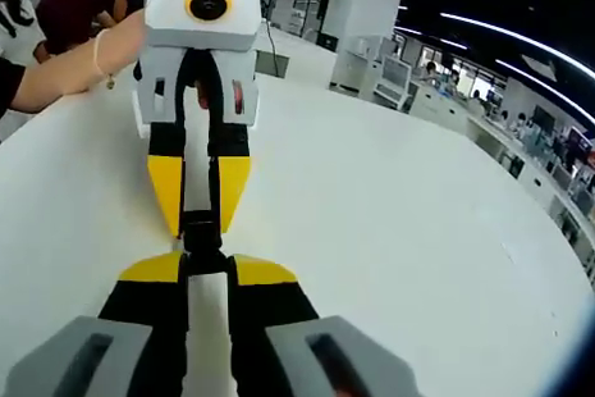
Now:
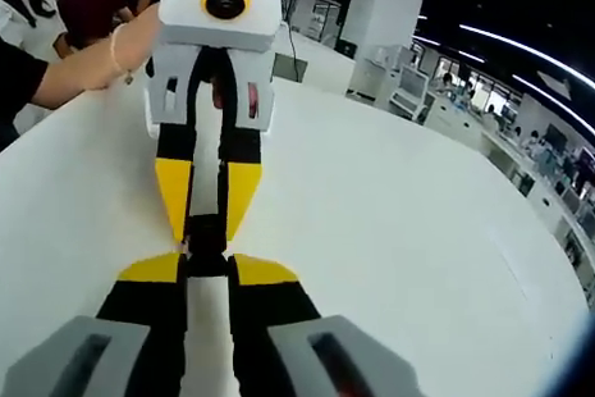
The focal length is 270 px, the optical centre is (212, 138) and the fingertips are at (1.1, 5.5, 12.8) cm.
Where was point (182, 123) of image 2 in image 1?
[171, 121]
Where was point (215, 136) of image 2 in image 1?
[204, 133]
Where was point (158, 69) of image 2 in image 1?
[145, 72]
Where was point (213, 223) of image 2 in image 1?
[207, 219]
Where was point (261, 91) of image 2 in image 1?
[246, 88]
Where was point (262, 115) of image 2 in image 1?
[248, 111]
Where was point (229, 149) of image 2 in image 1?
[218, 144]
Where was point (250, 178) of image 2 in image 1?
[239, 172]
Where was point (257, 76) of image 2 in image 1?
[241, 74]
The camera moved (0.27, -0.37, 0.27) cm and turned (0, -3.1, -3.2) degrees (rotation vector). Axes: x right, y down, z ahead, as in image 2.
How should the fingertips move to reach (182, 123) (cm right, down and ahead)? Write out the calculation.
Match in image 1: (171, 121)
Lens distortion: small
Corrected for the turn = (171, 121) rotated by (0, 3.1, 3.2) degrees = (187, 119)
Parallax in x = 187 − 182 = 5 px, too small to triangulate
Depth by eye ≈ 15.7 cm
Right of the camera = (x − centre x) × depth / focal length = (182 − 212) × 15.7 / 270 = -1.7 cm
Down from the camera = (y − centre y) × depth / focal length = (123 − 138) × 15.7 / 270 = -0.9 cm
From the fingertips = (right, down, depth) − fingertips = (-1.7, -0.9, 15.7) − (1.1, 5.5, 12.8) = (-2.8, -6.4, 2.9) cm
Between the fingers? no
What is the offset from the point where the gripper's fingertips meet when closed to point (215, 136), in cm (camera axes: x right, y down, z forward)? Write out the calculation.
Match in image 1: (204, 133)
Lens distortion: small
Corrected for the turn = (204, 133) rotated by (0, 3.1, 3.2) degrees = (219, 133)
Parallax in x = 219 − 215 = 4 px, too small to triangulate
Depth by eye ≈ 28.7 cm
Right of the camera = (x − centre x) × depth / focal length = (215 − 212) × 28.7 / 270 = 0.3 cm
Down from the camera = (y − centre y) × depth / focal length = (136 − 138) × 28.7 / 270 = -0.2 cm
From the fingertips = (right, down, depth) − fingertips = (0.3, -0.2, 28.7) − (1.1, 5.5, 12.8) = (-0.8, -5.7, 15.9) cm
Between the fingers? no
